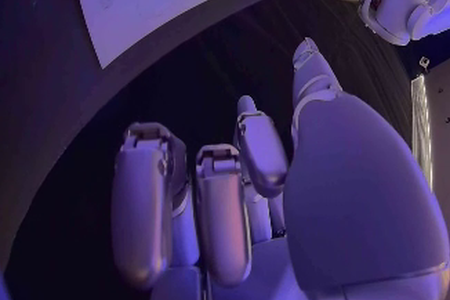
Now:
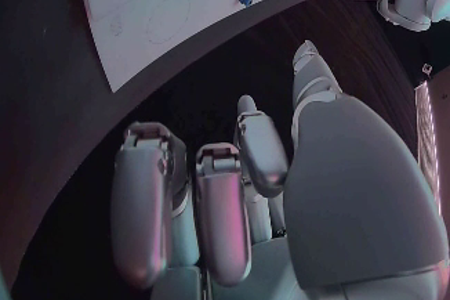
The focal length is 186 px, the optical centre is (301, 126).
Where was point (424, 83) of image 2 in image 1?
[421, 76]
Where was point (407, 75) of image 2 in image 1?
[404, 67]
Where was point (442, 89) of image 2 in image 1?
[438, 83]
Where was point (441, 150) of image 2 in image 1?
[435, 144]
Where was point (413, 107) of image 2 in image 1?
[409, 99]
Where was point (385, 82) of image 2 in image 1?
[382, 72]
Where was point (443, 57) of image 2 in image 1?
[441, 51]
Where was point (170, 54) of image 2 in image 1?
[161, 31]
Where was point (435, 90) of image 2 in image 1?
[431, 84]
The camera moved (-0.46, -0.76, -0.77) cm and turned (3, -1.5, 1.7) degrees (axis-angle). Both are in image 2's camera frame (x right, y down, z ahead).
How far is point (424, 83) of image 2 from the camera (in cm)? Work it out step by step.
Same point in image 1: (421, 76)
Lens distortion: too large to triangulate
Depth by eye ≈ 236.3 cm
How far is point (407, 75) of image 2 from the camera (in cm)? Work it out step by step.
Same point in image 1: (404, 67)
Lens distortion: too large to triangulate
Depth by eye ≈ 240.5 cm
